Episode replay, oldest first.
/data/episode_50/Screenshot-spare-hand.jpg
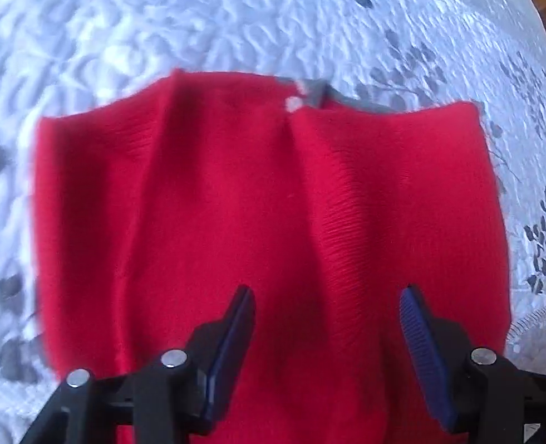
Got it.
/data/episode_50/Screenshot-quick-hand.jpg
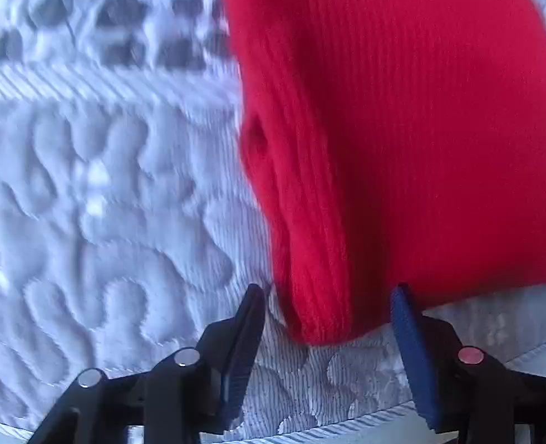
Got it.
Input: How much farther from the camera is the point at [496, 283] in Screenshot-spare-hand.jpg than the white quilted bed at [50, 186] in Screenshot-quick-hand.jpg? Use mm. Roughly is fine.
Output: 109 mm
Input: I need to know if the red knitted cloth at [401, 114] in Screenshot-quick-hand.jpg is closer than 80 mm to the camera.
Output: No
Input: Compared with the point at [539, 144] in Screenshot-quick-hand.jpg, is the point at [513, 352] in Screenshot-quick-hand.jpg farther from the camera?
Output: Yes
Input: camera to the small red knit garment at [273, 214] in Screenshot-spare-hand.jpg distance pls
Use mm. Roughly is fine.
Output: About 174 mm
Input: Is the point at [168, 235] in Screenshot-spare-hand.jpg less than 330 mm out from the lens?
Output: Yes
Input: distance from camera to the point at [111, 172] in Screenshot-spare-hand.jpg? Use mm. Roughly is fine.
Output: About 155 mm
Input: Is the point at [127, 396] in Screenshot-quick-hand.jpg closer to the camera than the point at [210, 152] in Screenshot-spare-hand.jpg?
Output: Yes
